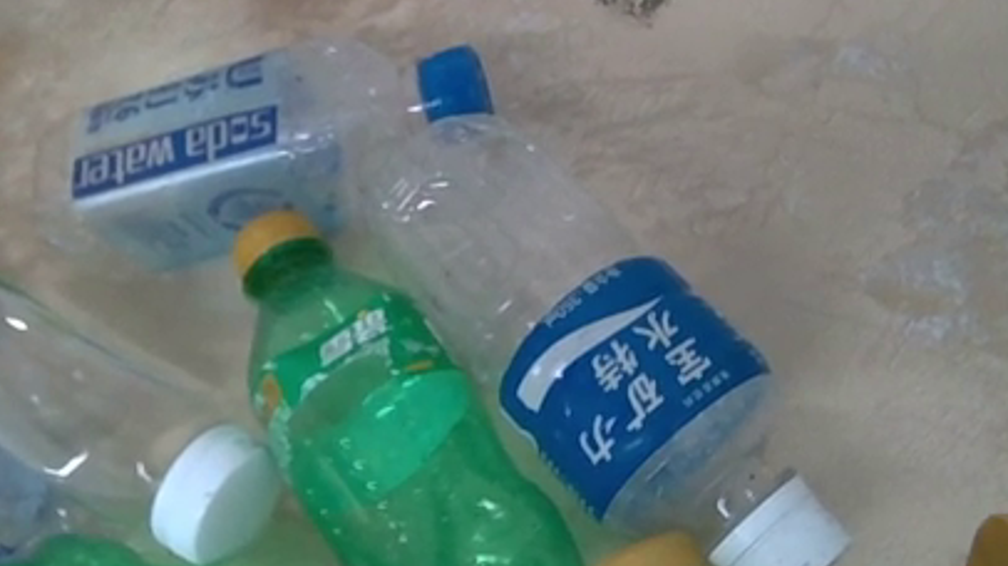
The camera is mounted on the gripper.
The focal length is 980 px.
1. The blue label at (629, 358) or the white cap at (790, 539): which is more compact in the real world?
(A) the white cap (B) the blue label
A
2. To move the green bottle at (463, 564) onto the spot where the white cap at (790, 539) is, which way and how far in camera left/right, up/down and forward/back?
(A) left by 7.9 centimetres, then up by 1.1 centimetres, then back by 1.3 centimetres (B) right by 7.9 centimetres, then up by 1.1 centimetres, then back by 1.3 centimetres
B
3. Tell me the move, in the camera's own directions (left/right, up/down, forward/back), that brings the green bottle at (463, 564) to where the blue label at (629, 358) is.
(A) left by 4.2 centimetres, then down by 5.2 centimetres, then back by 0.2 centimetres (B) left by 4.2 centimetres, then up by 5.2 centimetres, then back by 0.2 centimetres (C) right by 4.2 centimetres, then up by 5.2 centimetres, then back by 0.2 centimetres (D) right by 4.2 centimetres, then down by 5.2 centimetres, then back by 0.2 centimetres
C
